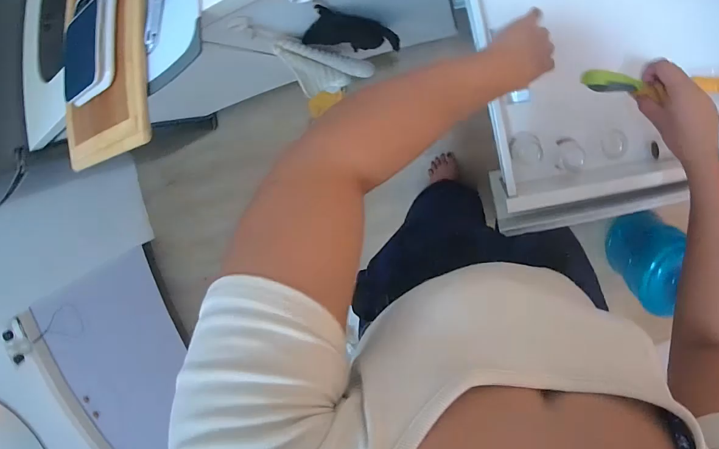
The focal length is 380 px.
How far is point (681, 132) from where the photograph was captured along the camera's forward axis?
0.801 ft

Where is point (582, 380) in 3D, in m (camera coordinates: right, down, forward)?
(0.119, 0.091, 0.169)

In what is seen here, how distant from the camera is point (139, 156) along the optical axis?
1.399 meters

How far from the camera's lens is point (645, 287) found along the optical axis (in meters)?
0.799

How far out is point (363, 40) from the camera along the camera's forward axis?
0.676 m

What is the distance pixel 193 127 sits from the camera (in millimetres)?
1381

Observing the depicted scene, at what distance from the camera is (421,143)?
298 mm

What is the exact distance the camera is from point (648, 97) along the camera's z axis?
0.286 m

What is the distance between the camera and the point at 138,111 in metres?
0.430

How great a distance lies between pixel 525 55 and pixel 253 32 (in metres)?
0.427

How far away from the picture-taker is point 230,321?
0.544ft

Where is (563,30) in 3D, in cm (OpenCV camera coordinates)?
(27.0, -27.2, 41.1)

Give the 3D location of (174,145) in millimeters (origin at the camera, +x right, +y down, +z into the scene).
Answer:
(-787, -301, 1401)
